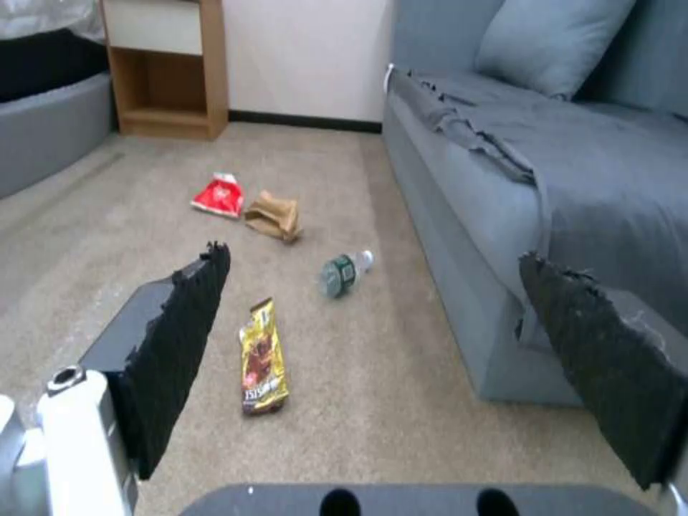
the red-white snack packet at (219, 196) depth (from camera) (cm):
105
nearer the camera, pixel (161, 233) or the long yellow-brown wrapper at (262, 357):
long yellow-brown wrapper at (262, 357)
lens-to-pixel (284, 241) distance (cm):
97
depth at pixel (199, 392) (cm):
58
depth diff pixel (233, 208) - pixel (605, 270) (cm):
58
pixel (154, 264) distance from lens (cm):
83
